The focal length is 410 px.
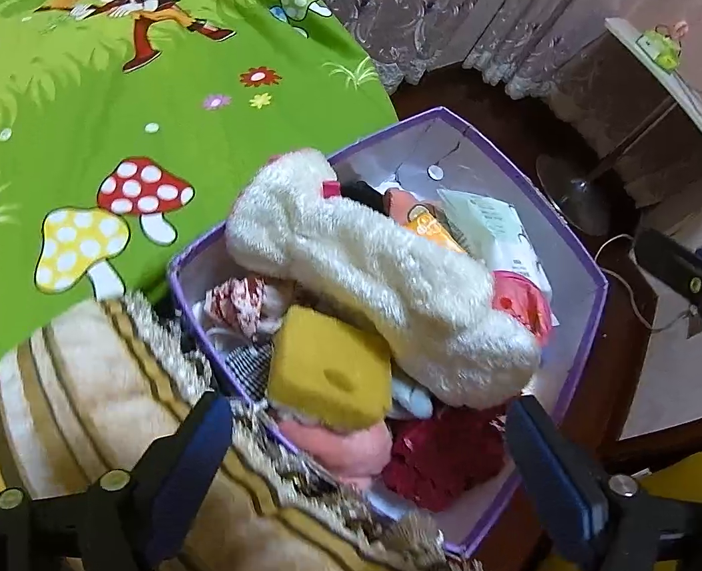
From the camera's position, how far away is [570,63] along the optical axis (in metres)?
1.402

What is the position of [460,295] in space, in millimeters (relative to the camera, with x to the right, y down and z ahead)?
(50, 5, 182)

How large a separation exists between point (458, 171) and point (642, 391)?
114.7cm

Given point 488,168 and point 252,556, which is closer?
point 252,556

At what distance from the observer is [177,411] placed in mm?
146

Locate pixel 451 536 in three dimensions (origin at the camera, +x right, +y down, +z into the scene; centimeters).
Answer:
(6.2, 15.8, 21.9)

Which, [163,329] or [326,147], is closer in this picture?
[163,329]

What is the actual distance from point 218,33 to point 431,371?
349 mm

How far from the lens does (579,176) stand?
151.6 cm

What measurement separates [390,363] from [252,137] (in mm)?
184

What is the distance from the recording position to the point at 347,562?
0.117 m

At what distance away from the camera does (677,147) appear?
1.270 m

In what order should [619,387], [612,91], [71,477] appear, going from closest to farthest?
[71,477]
[619,387]
[612,91]

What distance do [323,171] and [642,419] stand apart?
4.018ft

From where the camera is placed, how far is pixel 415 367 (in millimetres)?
229

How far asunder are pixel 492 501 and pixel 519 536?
2.602 feet

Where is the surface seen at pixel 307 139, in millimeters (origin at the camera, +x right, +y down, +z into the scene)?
(-33, -109, 294)

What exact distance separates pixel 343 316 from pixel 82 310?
144 mm

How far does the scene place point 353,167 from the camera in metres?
0.332

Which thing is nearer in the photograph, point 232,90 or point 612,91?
point 232,90

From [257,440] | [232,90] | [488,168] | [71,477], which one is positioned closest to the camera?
[71,477]

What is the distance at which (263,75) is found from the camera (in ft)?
1.020

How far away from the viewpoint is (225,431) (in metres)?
0.105
